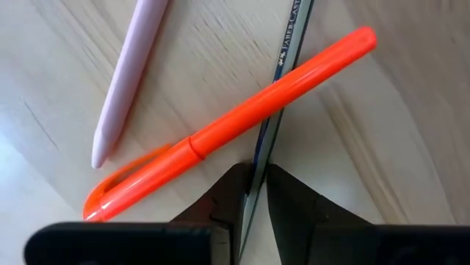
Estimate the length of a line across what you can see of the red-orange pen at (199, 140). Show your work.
Physical size ≈ 13.2 cm
Endpoints: (82, 214), (373, 31)
Size in the image = √((373 − 82)² + (214 − 31)²) = 344 px
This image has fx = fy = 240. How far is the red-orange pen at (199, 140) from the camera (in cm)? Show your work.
Depth = focal length × physical size ÷ size in the image = 240 × 13.2 ÷ 344 = 9.2 cm
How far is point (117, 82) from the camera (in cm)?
9.4
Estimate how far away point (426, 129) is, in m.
0.105
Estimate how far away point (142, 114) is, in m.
0.101
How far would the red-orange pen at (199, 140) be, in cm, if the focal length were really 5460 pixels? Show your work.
Depth = focal length × physical size ÷ size in the image = 5460 × 13.2 ÷ 344 = 209.5 cm
